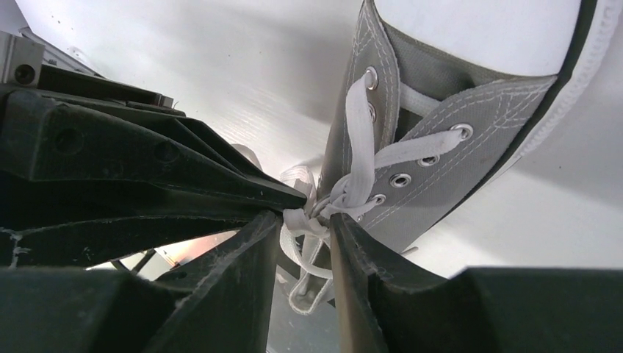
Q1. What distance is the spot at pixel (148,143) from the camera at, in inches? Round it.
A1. 4 inches

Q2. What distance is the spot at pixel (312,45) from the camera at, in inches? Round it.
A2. 8 inches

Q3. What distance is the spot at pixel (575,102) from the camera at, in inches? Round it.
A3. 5 inches

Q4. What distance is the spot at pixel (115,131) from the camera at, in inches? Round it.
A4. 4 inches

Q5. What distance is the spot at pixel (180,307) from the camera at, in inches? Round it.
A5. 2 inches

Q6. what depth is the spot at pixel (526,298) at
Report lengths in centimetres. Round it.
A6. 3 centimetres

